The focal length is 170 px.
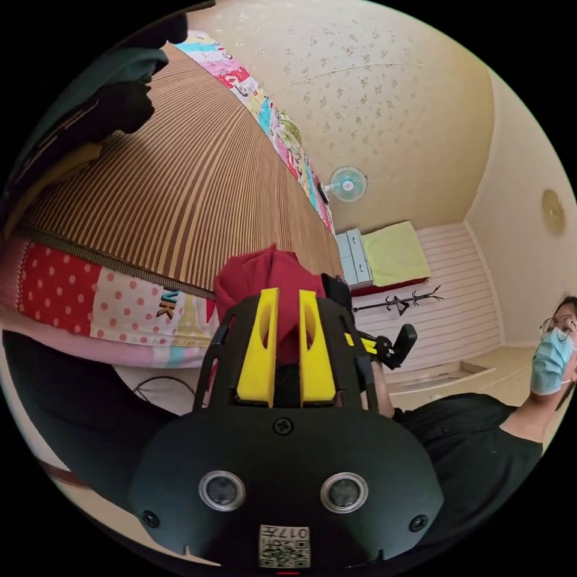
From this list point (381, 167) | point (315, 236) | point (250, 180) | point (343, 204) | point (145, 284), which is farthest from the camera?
point (343, 204)

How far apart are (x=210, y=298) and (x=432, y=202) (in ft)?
12.905

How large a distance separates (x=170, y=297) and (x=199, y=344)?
0.116 meters

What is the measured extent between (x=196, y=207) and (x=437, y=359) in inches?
160.72

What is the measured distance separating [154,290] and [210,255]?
152 millimetres

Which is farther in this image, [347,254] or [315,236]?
[347,254]

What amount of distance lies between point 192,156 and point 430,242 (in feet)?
13.997

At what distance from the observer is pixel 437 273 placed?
2.720 meters

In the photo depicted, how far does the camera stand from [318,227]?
4.621 feet

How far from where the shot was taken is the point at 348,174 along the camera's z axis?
5.719ft

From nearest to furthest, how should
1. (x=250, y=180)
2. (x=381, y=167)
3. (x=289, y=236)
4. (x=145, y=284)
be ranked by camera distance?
1. (x=145, y=284)
2. (x=250, y=180)
3. (x=289, y=236)
4. (x=381, y=167)

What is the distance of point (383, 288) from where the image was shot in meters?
3.092

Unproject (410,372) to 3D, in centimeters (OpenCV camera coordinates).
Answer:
(240.1, 157.7, 272.0)

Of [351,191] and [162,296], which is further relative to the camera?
[351,191]

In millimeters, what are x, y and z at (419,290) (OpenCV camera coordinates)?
(2570, -96, 2849)

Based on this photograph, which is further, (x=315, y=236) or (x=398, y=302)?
(x=398, y=302)

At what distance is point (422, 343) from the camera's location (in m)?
2.678

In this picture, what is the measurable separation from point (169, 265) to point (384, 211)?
3.525m

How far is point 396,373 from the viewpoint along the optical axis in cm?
290.2

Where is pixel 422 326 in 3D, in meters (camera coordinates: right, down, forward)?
(2.587, 0.626, 2.719)

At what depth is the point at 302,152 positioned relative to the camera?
62.00 inches

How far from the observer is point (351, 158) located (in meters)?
1.794

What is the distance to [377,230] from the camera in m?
3.112
